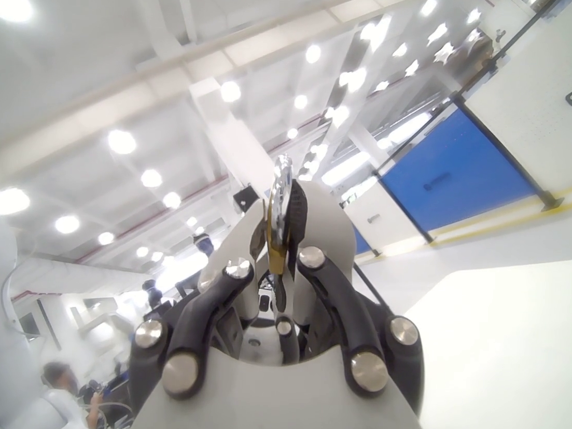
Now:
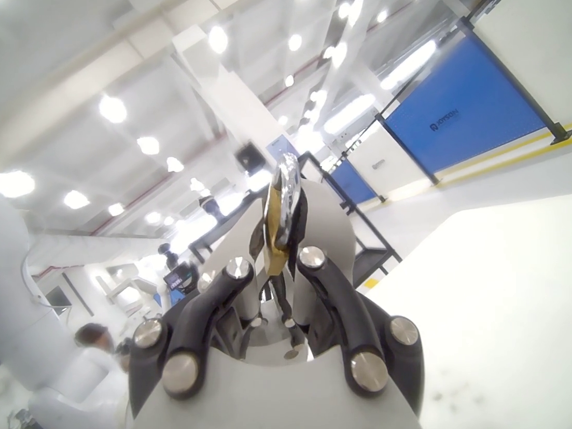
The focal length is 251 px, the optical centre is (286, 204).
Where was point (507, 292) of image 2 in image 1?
[507, 358]
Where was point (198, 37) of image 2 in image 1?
[213, 87]
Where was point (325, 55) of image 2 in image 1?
[326, 115]
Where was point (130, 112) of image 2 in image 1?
[139, 146]
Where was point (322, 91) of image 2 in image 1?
[322, 145]
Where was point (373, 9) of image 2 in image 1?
[373, 78]
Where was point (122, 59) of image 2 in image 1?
[139, 98]
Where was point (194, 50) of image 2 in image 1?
[208, 97]
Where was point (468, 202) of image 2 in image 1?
[462, 262]
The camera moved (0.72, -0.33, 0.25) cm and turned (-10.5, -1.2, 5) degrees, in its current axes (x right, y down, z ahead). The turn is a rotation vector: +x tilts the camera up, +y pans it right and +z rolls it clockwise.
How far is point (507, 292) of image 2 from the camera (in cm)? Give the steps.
Match in image 1: (507, 358)
Lens distortion: too large to triangulate
Depth by eye ≈ 31.5 cm
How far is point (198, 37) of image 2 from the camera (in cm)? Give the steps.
Match in image 1: (213, 87)
Lens distortion: too large to triangulate
Depth by eye ≈ 239.2 cm
